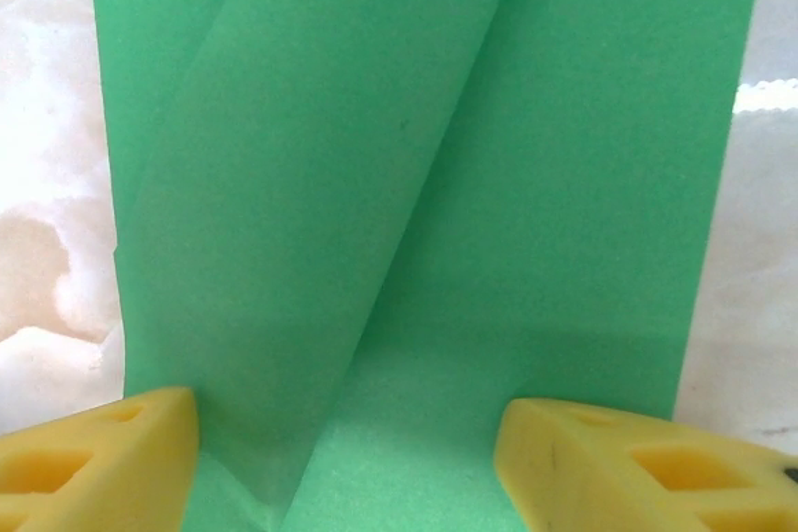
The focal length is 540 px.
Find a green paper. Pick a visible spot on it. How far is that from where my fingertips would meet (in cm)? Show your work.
Where the fingertips would meet: pixel (362, 412), depth ≈ 9.3 cm
Green paper: pixel (280, 95), depth ≈ 8.0 cm
Ahead = object depth - fingertip depth = 8.0 - 9.3 = -1.3 cm
Right of the fingertips ≈ -1.2 cm
Down from the fingertips ≈ -5.2 cm
Total distance = √(ahead² + right² + down²) = √((-1.3)² + (-1.2)² + (-5.2)²) = 5.5 cm
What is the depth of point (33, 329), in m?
0.10
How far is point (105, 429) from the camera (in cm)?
7.4
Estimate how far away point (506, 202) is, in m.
0.08
